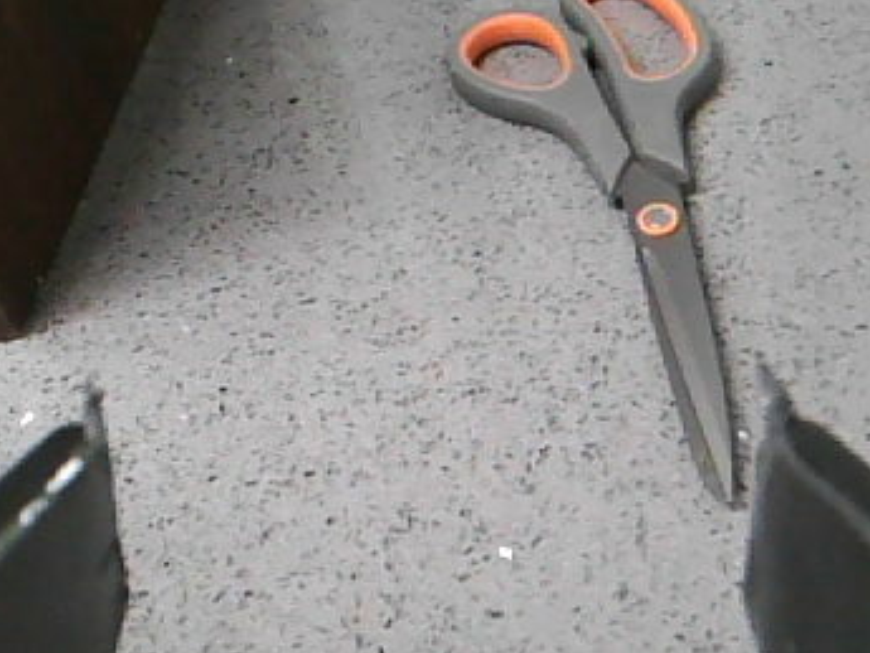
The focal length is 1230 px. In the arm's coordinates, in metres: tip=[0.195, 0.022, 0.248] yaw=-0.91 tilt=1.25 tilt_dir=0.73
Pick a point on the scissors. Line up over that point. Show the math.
Scissors: pixel (621, 162)
Where the gripper would land: below the image
Error right in the image: about 0.027 m
Error up in the image: about 0.192 m
Image right, in the arm's axes = (cos(yaw), sin(yaw)) = (cos(-0.91), sin(-0.91)) = (0.614, -0.790)
Image up, in the arm's axes = (-sin(yaw), cos(yaw)) = (0.790, 0.614)
Move = error right * image right + error up * image up = 0.027 * (0.614, -0.790) + 0.192 * (0.790, 0.614) = (0.168, 0.097) m
New position = tip + move = (0.195, 0.022) + (0.168, 0.097) = (0.363, 0.119) m
Distance to move = sqrt(0.168^2 + 0.097^2) = 0.194 m
Already lined up (within 0.02 m)? 0.194 >= 0.02, so no
